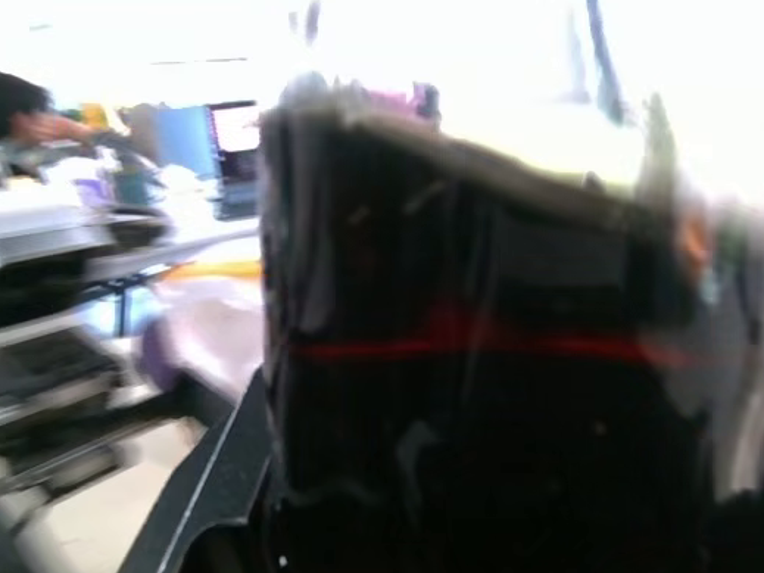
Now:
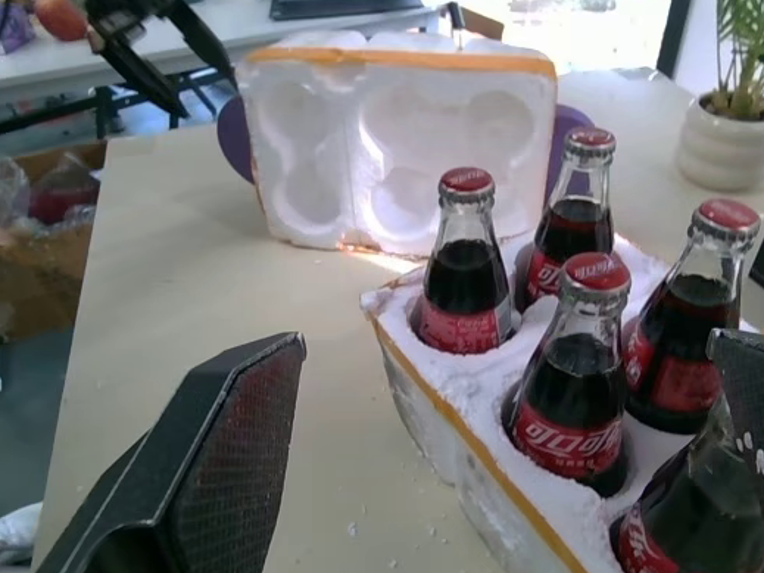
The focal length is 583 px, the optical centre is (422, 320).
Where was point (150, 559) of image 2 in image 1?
on the gripper
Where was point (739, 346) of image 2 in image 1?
on the gripper
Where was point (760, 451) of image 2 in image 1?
on the gripper
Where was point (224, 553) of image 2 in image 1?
on the gripper
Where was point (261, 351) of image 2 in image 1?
on the gripper
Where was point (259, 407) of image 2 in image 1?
on the gripper
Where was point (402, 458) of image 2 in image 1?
out of view
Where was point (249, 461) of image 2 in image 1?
on the gripper
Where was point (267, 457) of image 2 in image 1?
on the gripper
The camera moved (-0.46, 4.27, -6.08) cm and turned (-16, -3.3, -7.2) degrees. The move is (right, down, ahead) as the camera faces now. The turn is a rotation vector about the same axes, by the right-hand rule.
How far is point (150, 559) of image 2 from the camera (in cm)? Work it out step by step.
Same point in image 1: it moves with the camera, so can't triangulate
Depth by eye: about 5.8 cm
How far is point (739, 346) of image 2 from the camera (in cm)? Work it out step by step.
Same point in image 1: it moves with the camera, so can't triangulate
Depth by eye: about 9.3 cm
